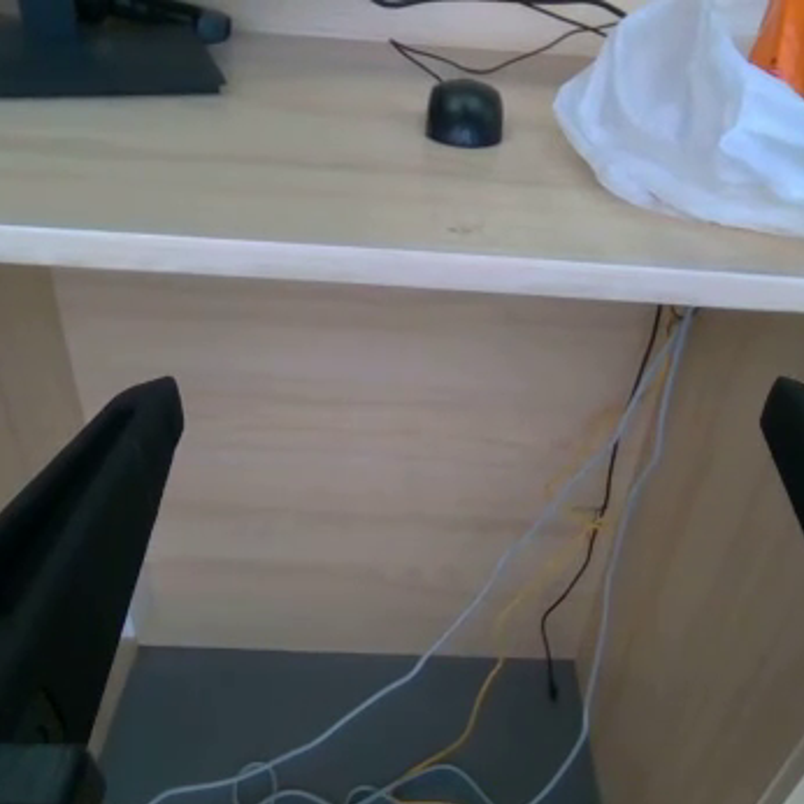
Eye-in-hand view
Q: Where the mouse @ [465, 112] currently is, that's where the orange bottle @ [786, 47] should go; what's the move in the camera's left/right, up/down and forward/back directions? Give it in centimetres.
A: Left 18.6 cm; down 2.0 cm; forward 4.4 cm.
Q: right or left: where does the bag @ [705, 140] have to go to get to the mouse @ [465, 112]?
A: Left.
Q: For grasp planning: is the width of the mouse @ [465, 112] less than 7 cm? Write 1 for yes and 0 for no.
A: 1
